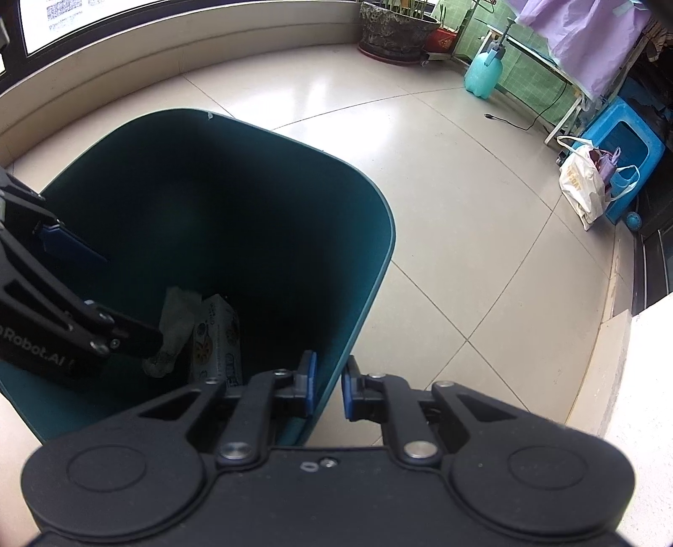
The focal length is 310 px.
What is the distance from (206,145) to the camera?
0.614 ft

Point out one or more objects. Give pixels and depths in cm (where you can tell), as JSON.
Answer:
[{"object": "blue plastic stool", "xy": [631, 147]}, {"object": "cream shopping bag", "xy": [583, 187], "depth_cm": 65.4}]

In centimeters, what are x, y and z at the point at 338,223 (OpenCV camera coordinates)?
(0.3, -3.8, 18.5)

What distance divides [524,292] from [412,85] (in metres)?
0.750

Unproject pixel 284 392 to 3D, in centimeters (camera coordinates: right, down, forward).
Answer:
(-1.5, 3.2, 9.0)

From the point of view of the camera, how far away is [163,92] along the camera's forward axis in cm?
61.9

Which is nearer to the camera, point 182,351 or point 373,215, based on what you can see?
point 373,215

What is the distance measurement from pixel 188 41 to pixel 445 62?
1.088 m

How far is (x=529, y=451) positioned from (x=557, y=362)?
21.97 inches

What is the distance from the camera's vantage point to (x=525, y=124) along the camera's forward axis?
93.5 cm

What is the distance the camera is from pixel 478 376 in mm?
414

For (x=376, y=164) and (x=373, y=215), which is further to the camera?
(x=376, y=164)

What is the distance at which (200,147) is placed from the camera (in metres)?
0.189

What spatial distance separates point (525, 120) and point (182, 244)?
51.78 inches

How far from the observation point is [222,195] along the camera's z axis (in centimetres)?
21.9

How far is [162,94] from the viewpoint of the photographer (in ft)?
2.005

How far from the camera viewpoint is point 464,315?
459 mm

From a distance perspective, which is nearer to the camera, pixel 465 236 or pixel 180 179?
pixel 180 179
